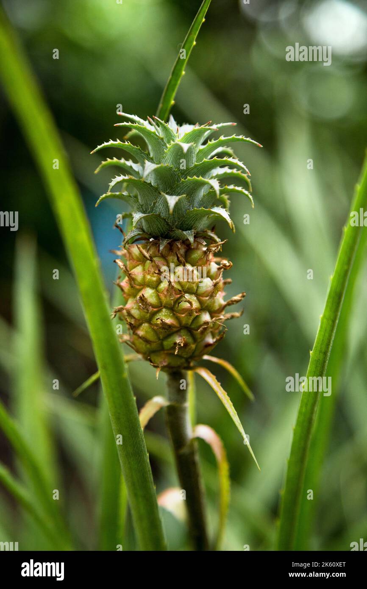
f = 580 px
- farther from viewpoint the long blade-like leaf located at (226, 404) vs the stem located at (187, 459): The stem.
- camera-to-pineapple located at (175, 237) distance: 27.4 cm.
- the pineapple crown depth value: 26.7 cm.
